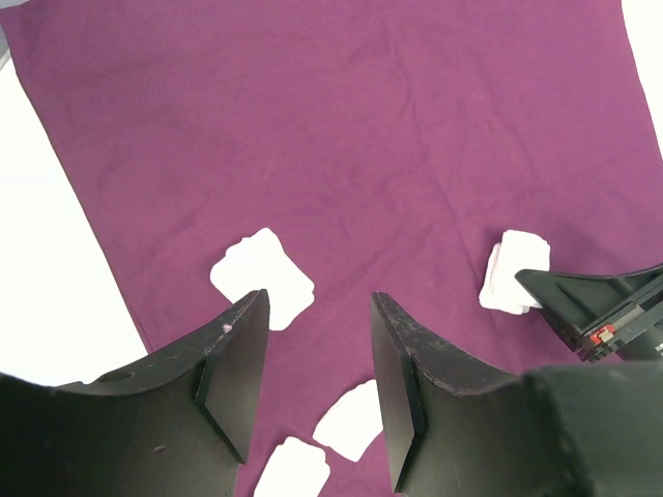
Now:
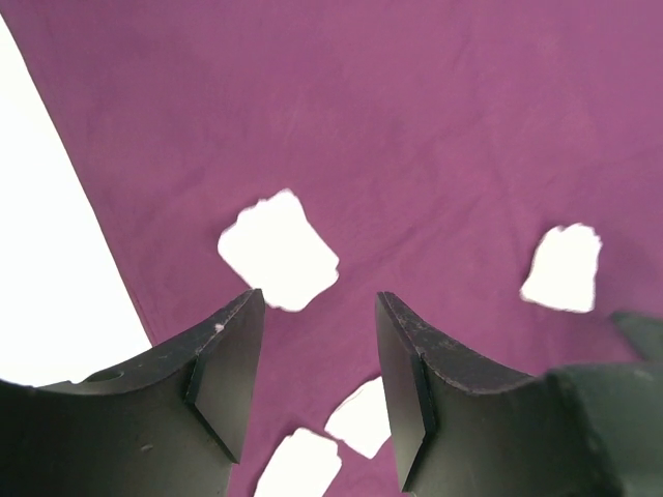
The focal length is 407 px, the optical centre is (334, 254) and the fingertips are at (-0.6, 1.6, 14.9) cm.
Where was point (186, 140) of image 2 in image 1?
[181, 190]
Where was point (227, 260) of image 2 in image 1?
[218, 288]
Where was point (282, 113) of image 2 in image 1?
[259, 164]
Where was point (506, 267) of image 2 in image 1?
[462, 282]
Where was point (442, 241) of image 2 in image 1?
[404, 263]
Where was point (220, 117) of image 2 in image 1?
[208, 170]
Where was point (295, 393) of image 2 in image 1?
[283, 406]
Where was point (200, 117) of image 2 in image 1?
[191, 171]
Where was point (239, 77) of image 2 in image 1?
[223, 136]
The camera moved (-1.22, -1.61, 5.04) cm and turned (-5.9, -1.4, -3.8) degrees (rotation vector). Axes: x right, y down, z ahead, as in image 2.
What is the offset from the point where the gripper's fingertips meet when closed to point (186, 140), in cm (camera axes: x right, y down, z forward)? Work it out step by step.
Same point in image 1: (181, 190)
Lens distortion: small
Without the rotation = (181, 190) rotated by (5.9, 1.4, 3.8) degrees = (195, 137)
Disparity in x = 195 - 186 = 9 px, too small to triangulate
Depth by eye ≈ 26.9 cm
Right of the camera = (x - centre x) · depth / focal length = (186 - 334) · 26.9 / 407 = -9.8 cm
Down from the camera = (y - centre y) · depth / focal length = (140 - 254) · 26.9 / 407 = -7.5 cm
From the fingertips = (right, down, depth) - fingertips = (-9.8, -7.5, 26.9) - (-0.6, 1.6, 14.9) = (-9.2, -9.1, 12.0) cm
Between the fingers? no
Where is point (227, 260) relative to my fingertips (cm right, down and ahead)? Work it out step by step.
Same point in image 1: (218, 288)
Lens distortion: small
Without the rotation = (218, 288) rotated by (5.9, 1.4, 3.8) degrees = (228, 239)
Disparity in y = 239 - 260 = -21 px
Pixels from centre = 239 - 254 = -15 px
Depth = (focal length · move down - pixels from centre · move ahead) / disparity = (407 · (-1.61) - (-15) · 5.04) / (-21) = (-655.27 - (-75.6)) / (-21) = -579.67 / (-21) = 27.6 cm
Right of the camera = (x - centre x) · depth / focal length = (227 - 334) · 27.6 / 407 = -7.3 cm
Down from the camera = (y - centre y) · depth / focal length = (260 - 254) · 27.6 / 407 = 0.4 cm
From the fingertips = (right, down, depth) - fingertips = (-7.3, 0.4, 27.6) - (-0.6, 1.6, 14.9) = (-6.7, -1.2, 12.7) cm
Between the fingers? no
